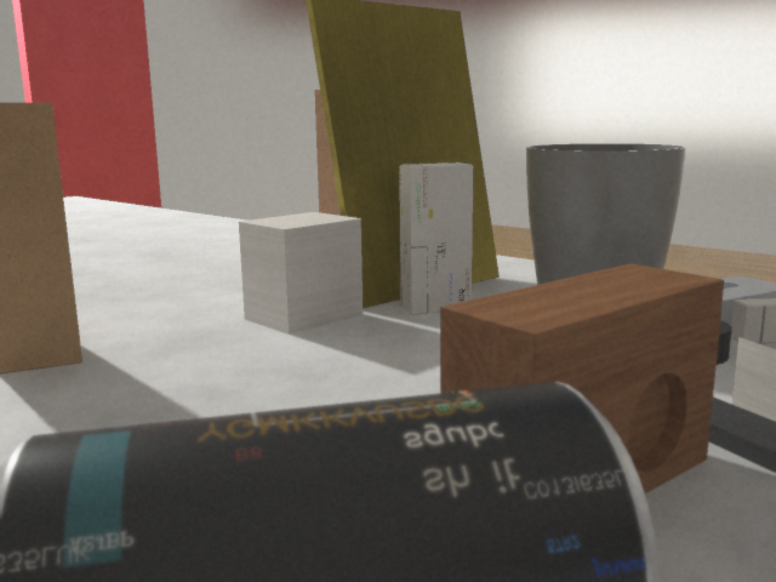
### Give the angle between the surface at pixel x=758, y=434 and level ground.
0 deg

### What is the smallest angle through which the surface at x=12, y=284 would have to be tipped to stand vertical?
0 deg

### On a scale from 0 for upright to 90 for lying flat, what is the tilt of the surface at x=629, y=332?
0 deg

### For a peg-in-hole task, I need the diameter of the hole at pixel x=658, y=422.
3 cm

